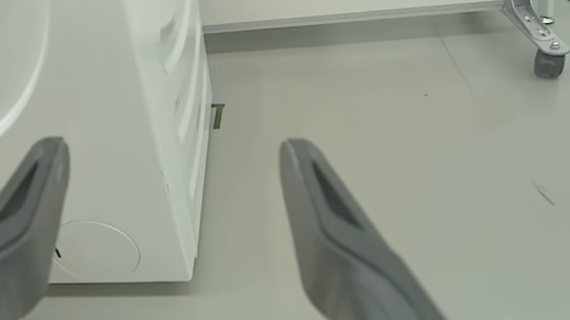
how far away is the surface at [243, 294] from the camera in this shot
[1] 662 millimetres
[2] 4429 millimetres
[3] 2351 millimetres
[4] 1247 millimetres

[1]

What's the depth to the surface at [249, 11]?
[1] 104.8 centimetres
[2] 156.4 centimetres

[1]

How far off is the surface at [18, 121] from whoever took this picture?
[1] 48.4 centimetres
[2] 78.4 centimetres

[1]

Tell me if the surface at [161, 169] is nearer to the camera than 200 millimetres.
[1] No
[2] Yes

[1]

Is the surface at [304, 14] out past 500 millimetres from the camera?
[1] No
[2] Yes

[2]

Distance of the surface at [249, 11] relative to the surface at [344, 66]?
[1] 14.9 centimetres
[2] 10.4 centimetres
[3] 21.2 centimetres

[3]

